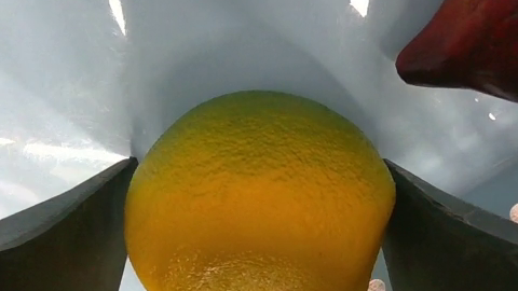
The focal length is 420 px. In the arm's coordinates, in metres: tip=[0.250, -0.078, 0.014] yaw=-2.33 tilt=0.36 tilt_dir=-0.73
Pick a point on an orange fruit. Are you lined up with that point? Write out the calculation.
Orange fruit: pixel (260, 206)
Going straight down, the gripper lands at: (253, 164)
Error right in the picture ≈ 0.002 m
Error up in the picture ≈ 0.017 m (as if seen from straight overhead; perspective puts the point's pixel below the landing spot)
Picture right, in the arm's axes = (cos(yaw), sin(yaw)) = (cos(-2.33), sin(-2.33)) = (-0.688, -0.725)
Picture up, in the arm's axes = (-sin(yaw), cos(yaw)) = (0.725, -0.688)
Move = error right × picture right + error up × picture up = 0.002 × (-0.688, -0.725) + 0.017 × (0.725, -0.688) = (0.011, -0.013) m
New position = tip + move = (0.250, -0.078) + (0.011, -0.013) = (0.261, -0.091) m
Length of the move = √(0.011² + (-0.013)²) = 0.017 m
Lined up (within 0.02 m)? 0.017 < 0.02, so yes
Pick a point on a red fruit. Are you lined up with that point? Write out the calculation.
Red fruit: pixel (514, 33)
Going straight down, the gripper lands at: (253, 164)
Error right in the picture ≈ 0.056 m
Error up in the picture ≈ 0.060 m
Picture right, in the arm's axes = (cos(yaw), sin(yaw)) = (cos(-2.33), sin(-2.33)) = (-0.688, -0.725)
Picture up, in the arm's axes = (-sin(yaw), cos(yaw)) = (0.725, -0.688)
Move = error right × picture right + error up × picture up = 0.056 × (-0.688, -0.725) + 0.060 × (0.725, -0.688) = (0.005, -0.082) m
New position = tip + move = (0.250, -0.078) + (0.005, -0.082) = (0.255, -0.160) m
Length of the move = √(0.005² + (-0.082)²) = 0.082 m
Lined up (within 0.02 m)? 0.082 ≥ 0.02, so no
